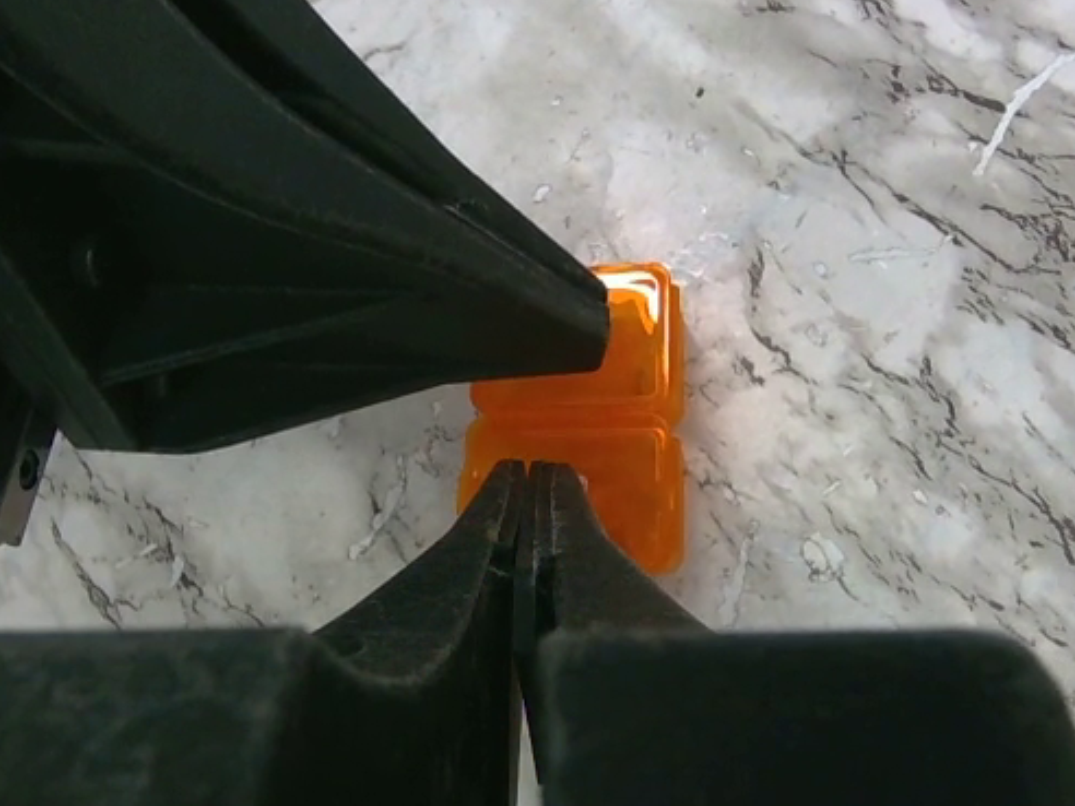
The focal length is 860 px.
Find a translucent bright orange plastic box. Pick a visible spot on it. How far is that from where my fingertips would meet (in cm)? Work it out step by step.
Where the fingertips would meet: at (530, 476), depth ~ 14.9 cm
Translucent bright orange plastic box: at (601, 422), depth ~ 15.4 cm
Ahead = object depth - fingertip depth = 15.4 - 14.9 = 0.5 cm
Right of the fingertips ~ 1.2 cm
Down from the fingertips ~ -0.9 cm
Straight-line distance = sqrt(ahead**2 + right**2 + down**2) = sqrt(0.5**2 + 1.2**2 + (-0.9)**2) = 1.6 cm
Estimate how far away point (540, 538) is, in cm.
10.5
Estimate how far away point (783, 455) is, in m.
0.167
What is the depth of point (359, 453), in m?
0.191
